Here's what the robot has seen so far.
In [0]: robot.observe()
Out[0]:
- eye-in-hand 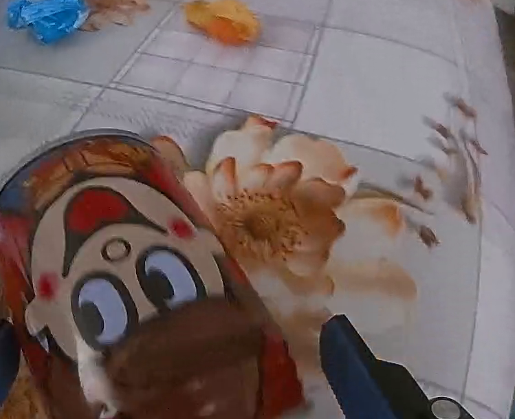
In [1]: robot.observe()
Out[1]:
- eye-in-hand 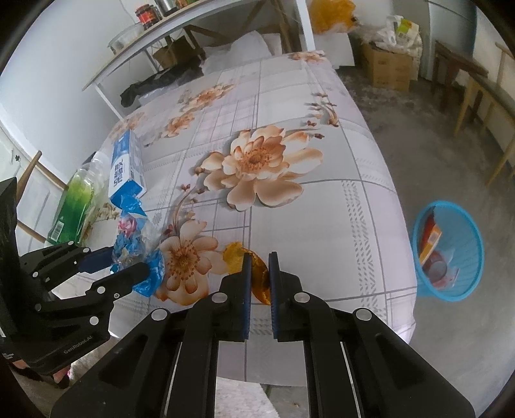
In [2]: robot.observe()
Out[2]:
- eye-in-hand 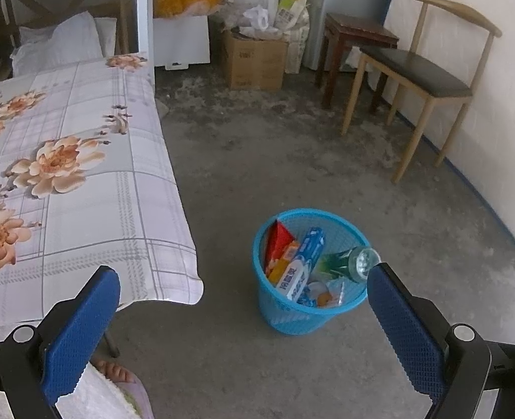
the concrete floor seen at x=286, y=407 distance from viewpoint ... 56 cm
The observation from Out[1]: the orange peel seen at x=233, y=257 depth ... 14 cm
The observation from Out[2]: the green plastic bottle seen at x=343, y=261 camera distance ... 57 cm
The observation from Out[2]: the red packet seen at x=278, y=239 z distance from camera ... 64 cm
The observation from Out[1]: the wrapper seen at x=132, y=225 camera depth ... 14 cm
